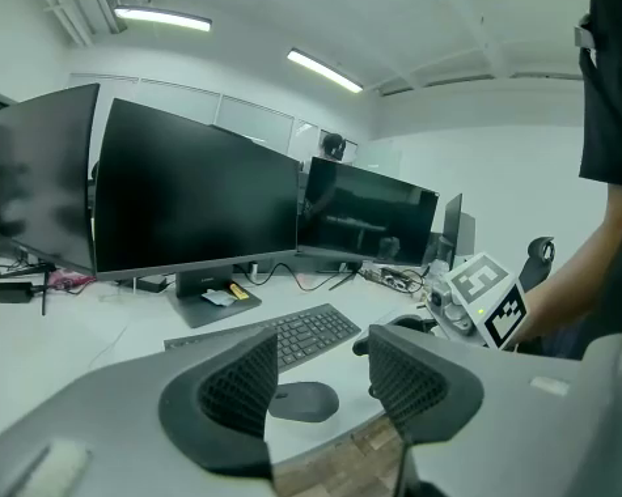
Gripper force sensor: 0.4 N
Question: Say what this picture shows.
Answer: A gripper's two dark, textured fingers reach over a white office desk with monitors, a keyboard and a mouse, while a person's arm is visible on the right.

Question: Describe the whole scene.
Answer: A wide-angle view shows a bright office with white walls and ceiling lights, where dark-screened monitors stand on a white desk with a keyboard, a mouse and assorted cables. Two dark gripper fingers are in the foreground. On the right, a person in dark clothing stands with an arm near a device bearing black-and-white square markers.

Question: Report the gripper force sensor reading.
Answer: The gripper force sensor reads 0.4 N.

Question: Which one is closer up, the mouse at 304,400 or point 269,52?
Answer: The mouse at 304,400.

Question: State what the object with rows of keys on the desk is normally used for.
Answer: Typing on a computer

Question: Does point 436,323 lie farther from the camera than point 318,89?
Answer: No.

